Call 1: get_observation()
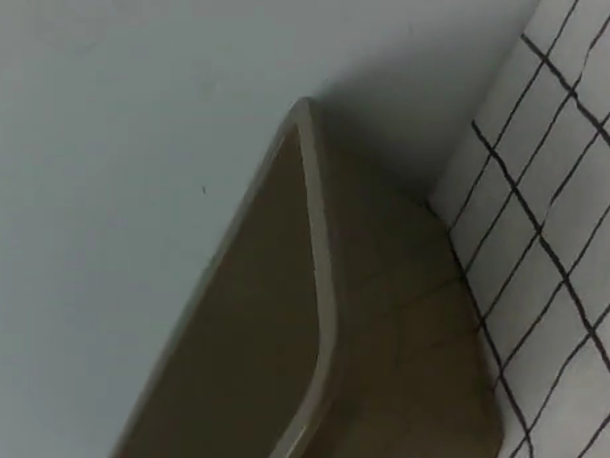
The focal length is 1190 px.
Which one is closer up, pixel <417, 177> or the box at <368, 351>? box at <368, 351>
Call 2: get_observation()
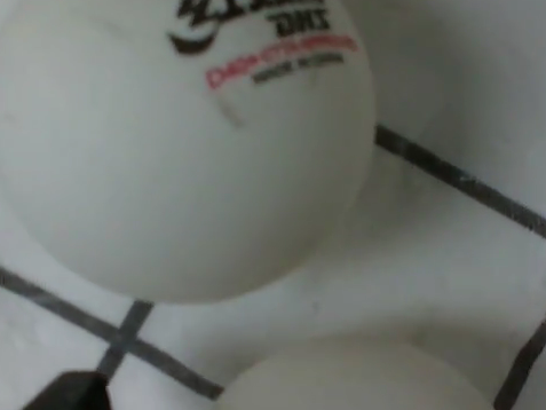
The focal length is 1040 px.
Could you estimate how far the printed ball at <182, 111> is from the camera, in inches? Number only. 3.6
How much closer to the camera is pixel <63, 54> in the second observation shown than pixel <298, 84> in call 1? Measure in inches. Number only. 18.9
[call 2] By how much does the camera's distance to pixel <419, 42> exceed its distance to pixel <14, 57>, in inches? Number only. 1.1
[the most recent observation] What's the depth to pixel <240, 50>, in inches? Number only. 3.7
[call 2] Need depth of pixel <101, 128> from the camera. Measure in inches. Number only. 3.7
